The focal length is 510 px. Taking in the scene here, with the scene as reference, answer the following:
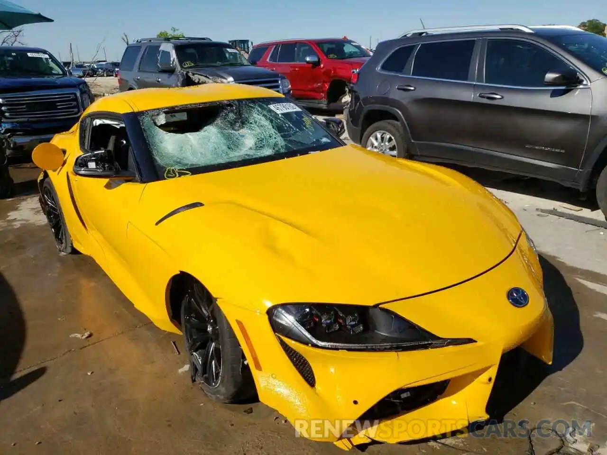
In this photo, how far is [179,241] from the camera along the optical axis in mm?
2561

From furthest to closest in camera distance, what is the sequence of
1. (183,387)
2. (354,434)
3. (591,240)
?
(591,240) > (183,387) > (354,434)

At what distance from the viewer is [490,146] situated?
18.2 ft

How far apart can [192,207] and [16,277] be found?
258 cm

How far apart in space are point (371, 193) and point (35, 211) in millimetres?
5014

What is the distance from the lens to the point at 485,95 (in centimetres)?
552

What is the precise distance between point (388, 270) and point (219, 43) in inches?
405

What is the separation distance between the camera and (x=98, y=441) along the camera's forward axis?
98.0 inches

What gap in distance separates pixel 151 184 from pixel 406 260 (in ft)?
5.22

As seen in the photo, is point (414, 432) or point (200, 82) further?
point (200, 82)

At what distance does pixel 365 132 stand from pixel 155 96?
3772mm

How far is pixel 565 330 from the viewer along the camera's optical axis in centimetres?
317

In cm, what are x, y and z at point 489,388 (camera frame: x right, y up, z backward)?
(75, -65, -207)

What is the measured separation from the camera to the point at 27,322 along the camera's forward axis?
3.67 m

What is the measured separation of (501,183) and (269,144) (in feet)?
13.0

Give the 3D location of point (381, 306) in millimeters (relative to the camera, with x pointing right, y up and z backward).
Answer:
(313, -317, -2064)

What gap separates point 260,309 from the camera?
2.10 meters

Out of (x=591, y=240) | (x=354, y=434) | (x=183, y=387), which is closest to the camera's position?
(x=354, y=434)

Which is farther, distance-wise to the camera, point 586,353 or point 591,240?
point 591,240

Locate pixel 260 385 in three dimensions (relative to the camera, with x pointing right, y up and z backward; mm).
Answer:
(-183, -674, -2197)

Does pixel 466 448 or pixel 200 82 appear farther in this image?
pixel 200 82

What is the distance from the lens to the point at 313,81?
12797 millimetres

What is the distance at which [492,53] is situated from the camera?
5.61m
